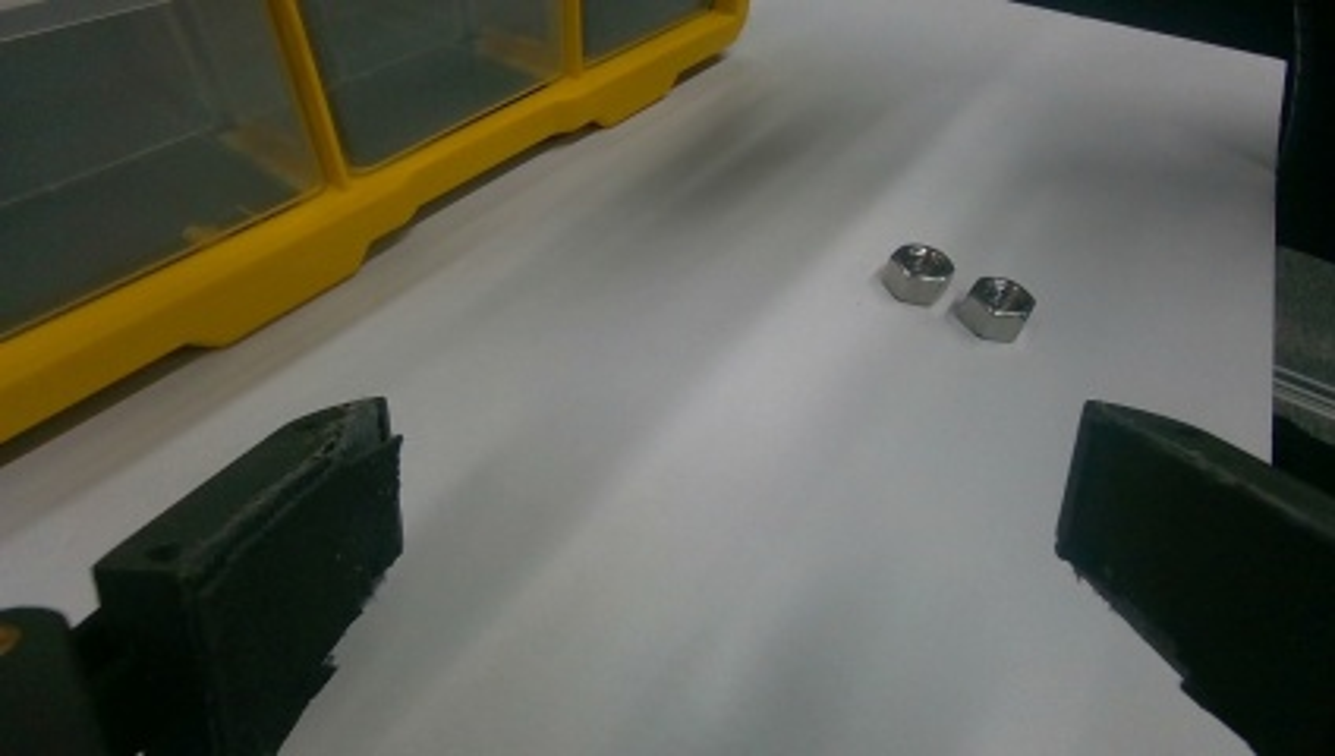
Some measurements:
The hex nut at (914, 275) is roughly 2.4 centimeters across.
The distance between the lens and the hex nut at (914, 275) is 24.7 centimeters.
